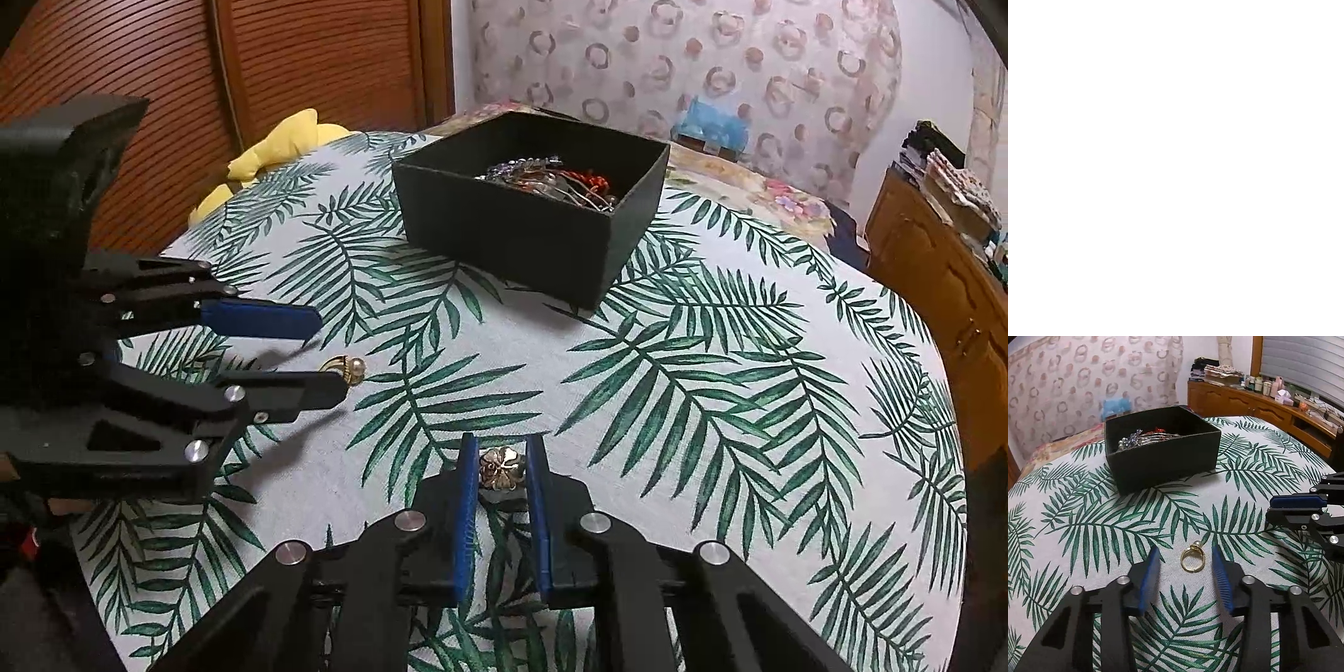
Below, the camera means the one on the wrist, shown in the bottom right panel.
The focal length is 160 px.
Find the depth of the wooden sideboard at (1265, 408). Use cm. around 103.3 centimetres
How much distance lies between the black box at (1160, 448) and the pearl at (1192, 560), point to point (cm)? around 11.0 centimetres
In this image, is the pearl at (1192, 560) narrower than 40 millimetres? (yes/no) yes
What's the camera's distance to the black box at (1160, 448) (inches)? around 6.0 inches
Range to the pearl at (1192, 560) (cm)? around 13.2 centimetres
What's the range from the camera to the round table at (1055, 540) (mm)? around 134 millimetres
